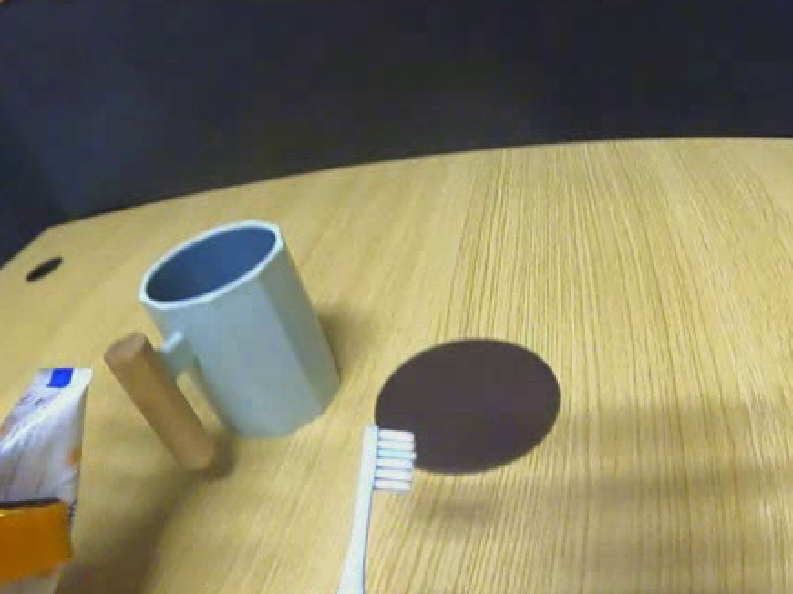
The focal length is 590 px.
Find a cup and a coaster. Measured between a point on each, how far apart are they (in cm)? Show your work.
Cup: pixel (243, 325), depth ≈ 25.5 cm
Coaster: pixel (471, 405), depth ≈ 28.3 cm
Offset in the image plane ≈ 11.5 cm
Depth offset = 28.3 − 25.5 = 2.8 cm
Total distance = √(offset in the image plane² + depth offset²) = √(11.5² + 2.8²) = 11.8 cm
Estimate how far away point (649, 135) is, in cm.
44.1
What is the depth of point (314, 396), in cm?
29.7
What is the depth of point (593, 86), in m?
0.42
